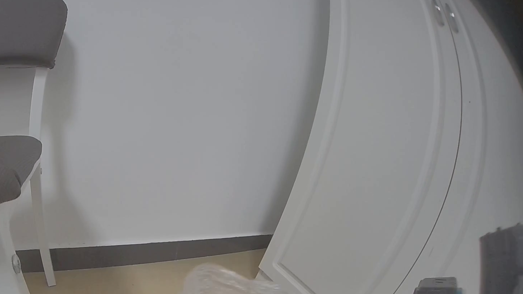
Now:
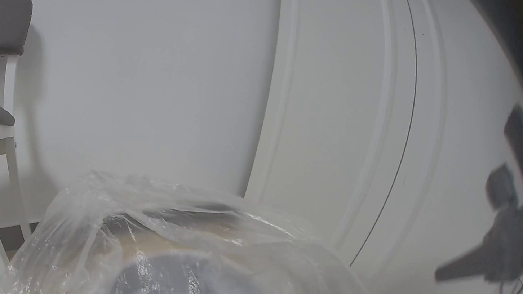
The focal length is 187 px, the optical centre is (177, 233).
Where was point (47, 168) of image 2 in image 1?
[73, 194]
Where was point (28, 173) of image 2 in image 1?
[52, 198]
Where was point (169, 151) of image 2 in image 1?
[201, 184]
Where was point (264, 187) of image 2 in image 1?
[295, 232]
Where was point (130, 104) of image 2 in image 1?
[167, 133]
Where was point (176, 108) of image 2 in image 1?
[213, 140]
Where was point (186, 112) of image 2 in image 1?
[222, 145]
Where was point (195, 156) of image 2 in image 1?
[225, 190]
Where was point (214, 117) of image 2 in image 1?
[248, 151]
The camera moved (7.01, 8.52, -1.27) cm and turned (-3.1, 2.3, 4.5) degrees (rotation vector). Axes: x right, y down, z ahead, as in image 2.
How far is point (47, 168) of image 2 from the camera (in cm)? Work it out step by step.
Same point in image 1: (73, 194)
Lens distortion: too large to triangulate
Estimated depth ≈ 47.8 cm
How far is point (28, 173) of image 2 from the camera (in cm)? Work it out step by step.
Same point in image 1: (52, 198)
Lens distortion: too large to triangulate
Estimated depth ≈ 45.8 cm
